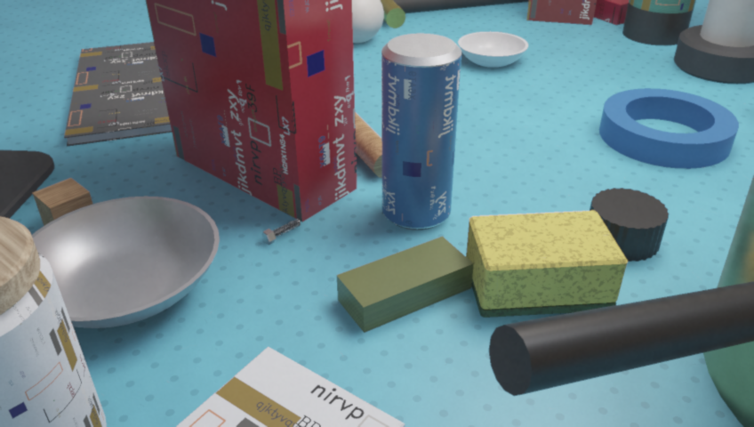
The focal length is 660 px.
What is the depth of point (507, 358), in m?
0.21
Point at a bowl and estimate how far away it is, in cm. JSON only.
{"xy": [493, 47], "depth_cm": 78.9}
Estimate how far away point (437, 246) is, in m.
0.44
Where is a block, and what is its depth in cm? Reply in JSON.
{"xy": [404, 283], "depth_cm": 41.1}
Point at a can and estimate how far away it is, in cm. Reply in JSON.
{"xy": [419, 128], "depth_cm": 44.2}
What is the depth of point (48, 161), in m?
0.56
